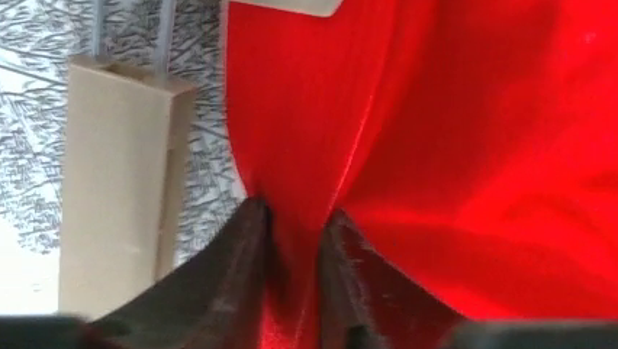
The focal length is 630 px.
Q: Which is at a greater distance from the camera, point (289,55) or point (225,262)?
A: point (289,55)
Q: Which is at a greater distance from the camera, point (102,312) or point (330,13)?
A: point (102,312)
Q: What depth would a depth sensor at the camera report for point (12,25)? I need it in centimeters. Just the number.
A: 14.1
